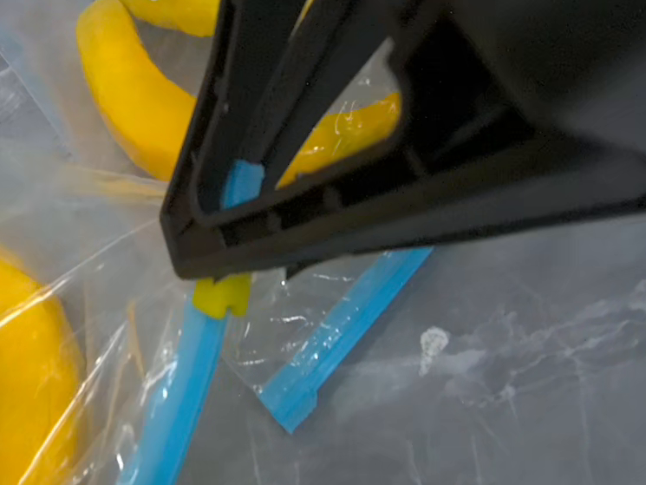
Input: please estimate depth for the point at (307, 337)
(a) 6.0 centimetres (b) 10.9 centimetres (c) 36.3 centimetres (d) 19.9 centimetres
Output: d
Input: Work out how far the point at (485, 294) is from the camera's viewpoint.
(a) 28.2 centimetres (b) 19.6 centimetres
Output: b
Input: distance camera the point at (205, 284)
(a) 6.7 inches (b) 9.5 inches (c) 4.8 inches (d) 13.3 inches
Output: c
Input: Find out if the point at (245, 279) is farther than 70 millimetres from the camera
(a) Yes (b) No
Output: a
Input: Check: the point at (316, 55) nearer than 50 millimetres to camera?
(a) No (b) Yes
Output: a
